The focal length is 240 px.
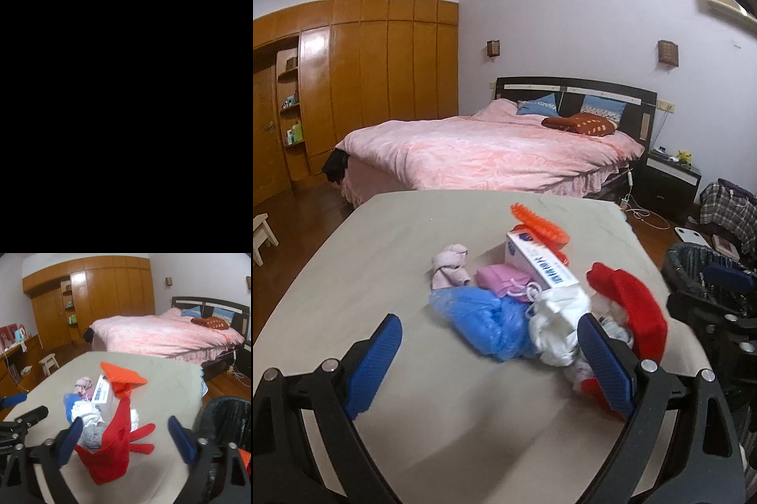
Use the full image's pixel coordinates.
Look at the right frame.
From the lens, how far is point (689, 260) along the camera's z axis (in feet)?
1.25

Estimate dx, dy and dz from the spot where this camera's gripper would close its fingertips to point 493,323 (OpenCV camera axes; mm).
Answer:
(-1, 26, 70)

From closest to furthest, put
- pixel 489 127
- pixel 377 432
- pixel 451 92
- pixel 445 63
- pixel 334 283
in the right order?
pixel 377 432 < pixel 334 283 < pixel 489 127 < pixel 445 63 < pixel 451 92

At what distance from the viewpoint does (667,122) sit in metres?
1.53

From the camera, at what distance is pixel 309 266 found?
0.29 m

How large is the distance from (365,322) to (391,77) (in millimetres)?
3316

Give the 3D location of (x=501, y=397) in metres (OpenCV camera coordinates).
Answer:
(-0.001, 0.121, 0.174)

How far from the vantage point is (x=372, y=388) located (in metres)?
0.07

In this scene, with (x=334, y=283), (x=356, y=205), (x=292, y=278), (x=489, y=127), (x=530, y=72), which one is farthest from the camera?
(x=530, y=72)

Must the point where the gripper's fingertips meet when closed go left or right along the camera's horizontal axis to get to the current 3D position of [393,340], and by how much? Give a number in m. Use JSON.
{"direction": "left", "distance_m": 0.042}

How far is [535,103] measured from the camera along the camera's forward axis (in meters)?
2.10

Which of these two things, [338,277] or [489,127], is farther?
[489,127]

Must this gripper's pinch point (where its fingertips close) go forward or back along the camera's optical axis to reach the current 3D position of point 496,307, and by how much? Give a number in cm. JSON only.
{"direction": "forward", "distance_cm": 8.1}

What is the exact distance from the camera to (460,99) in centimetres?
309.5

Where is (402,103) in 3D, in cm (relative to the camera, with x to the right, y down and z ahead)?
(-133.9, -201.3, 252.8)

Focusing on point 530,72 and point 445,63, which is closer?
point 530,72

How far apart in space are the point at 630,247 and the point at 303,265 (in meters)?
1.58

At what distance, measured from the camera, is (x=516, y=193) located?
513mm

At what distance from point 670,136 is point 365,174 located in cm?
236.8

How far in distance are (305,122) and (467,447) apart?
314.6 centimetres

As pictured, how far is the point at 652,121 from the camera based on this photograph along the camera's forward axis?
5.252ft

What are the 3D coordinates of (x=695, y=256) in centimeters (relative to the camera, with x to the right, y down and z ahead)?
(40.2, 0.8, 38.4)

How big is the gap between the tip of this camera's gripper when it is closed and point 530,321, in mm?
64

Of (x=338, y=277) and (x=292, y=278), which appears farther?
(x=292, y=278)

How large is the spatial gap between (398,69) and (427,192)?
3061 mm

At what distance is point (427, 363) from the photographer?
0.20 m

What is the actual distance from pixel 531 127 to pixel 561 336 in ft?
5.23
